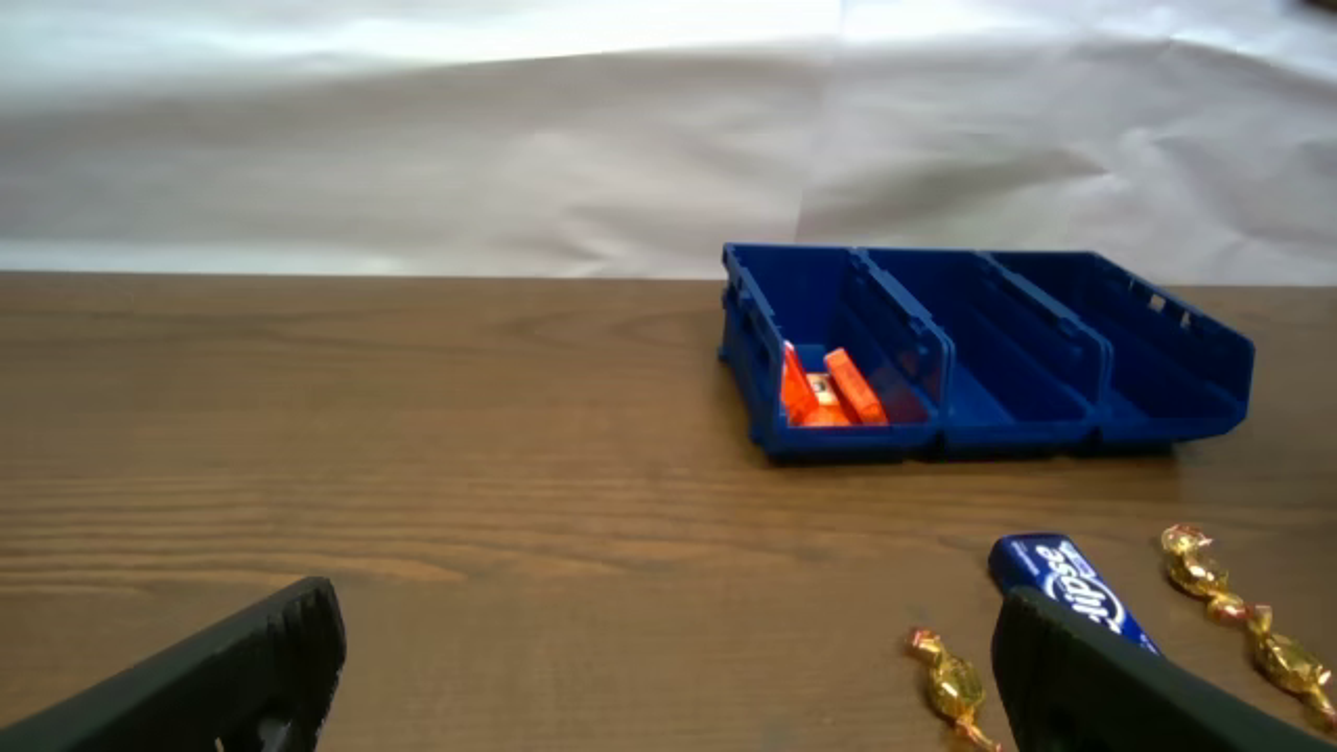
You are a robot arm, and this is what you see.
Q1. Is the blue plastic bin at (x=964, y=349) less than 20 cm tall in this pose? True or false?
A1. True.

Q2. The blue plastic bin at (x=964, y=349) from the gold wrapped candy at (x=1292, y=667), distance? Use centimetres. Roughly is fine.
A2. Approximately 27 cm.

